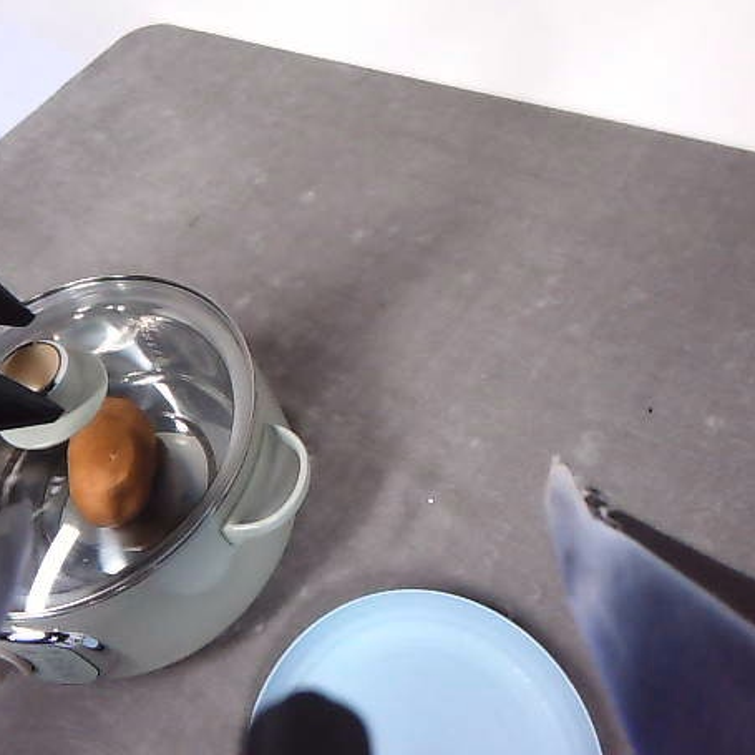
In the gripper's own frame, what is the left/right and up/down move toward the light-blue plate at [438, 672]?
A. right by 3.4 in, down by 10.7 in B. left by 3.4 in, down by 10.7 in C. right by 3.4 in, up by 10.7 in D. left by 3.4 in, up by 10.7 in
A. right by 3.4 in, down by 10.7 in
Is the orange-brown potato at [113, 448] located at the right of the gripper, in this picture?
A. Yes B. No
B. No
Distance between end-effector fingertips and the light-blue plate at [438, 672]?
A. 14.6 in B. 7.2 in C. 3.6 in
A. 14.6 in
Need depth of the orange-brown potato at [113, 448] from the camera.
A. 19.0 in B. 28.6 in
A. 19.0 in
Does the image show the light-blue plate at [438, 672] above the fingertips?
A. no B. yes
A. no
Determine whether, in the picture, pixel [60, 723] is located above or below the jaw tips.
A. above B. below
B. below
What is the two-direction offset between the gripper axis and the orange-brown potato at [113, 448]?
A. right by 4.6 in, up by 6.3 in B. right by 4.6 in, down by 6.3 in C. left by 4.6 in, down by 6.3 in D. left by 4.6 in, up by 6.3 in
C. left by 4.6 in, down by 6.3 in
